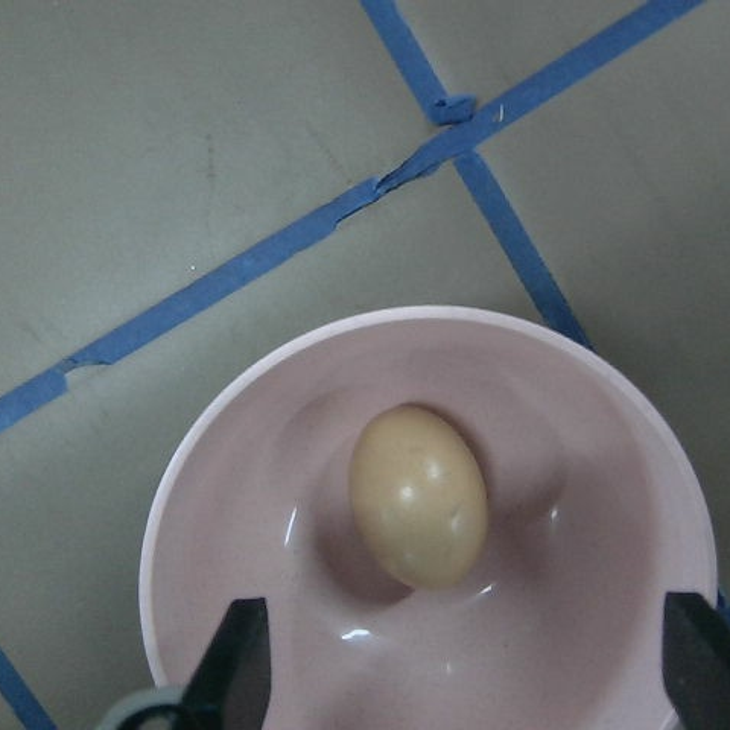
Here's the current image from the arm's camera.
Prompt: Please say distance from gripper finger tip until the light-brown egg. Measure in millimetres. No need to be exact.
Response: About 55 mm

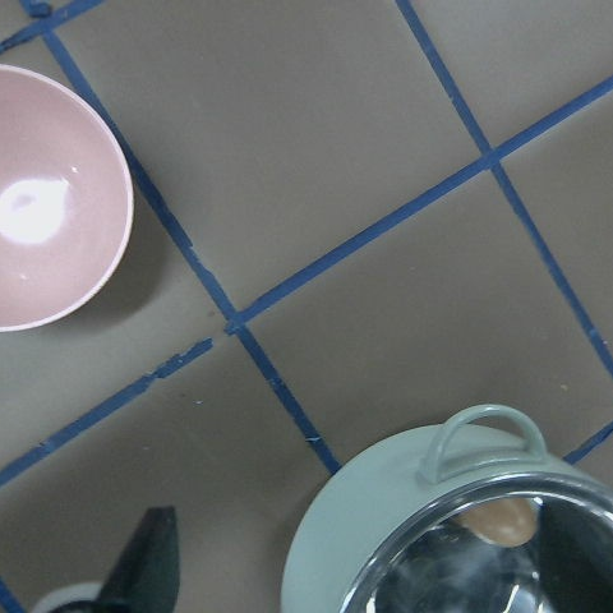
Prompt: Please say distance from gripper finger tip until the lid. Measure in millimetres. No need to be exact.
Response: About 316 mm

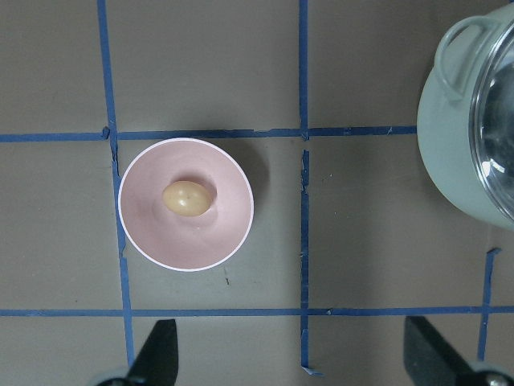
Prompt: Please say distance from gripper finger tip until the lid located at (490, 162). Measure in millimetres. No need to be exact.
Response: About 273 mm

